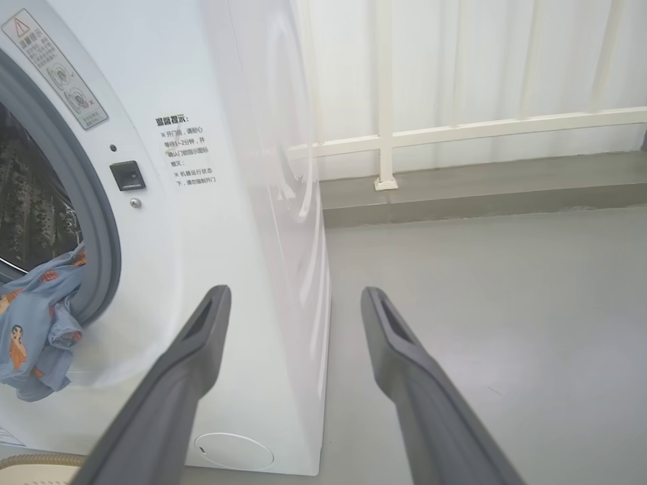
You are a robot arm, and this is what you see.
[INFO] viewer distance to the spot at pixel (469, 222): 106.4 centimeters.
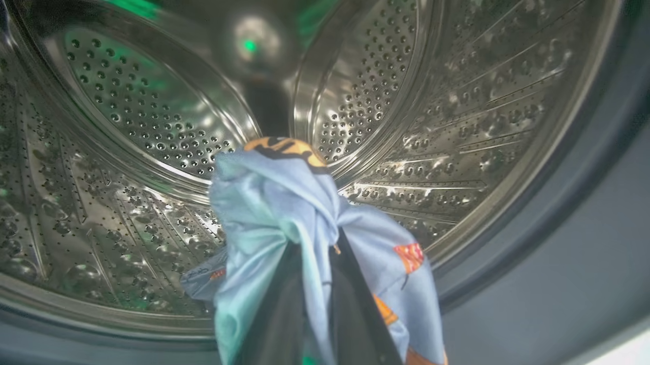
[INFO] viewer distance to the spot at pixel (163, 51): 28.5 centimeters.
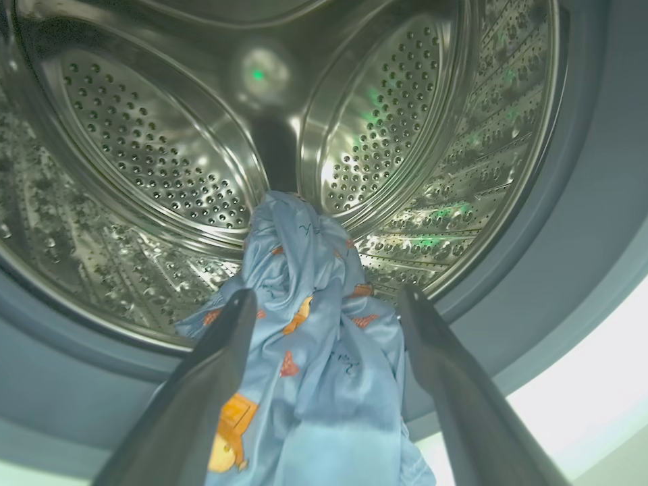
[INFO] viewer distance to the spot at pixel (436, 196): 44.6 centimeters.
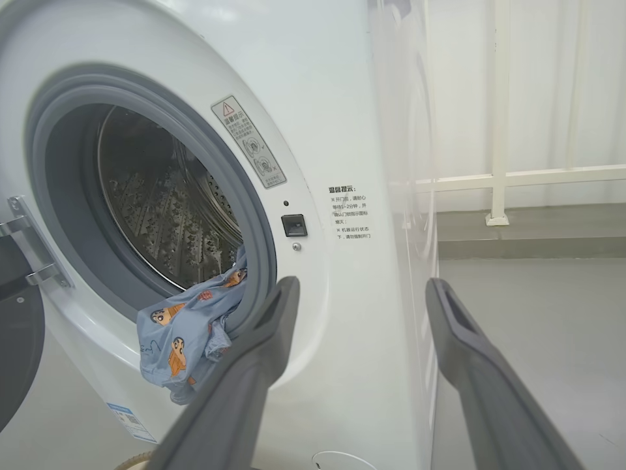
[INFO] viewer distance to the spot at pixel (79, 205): 47.9 centimeters.
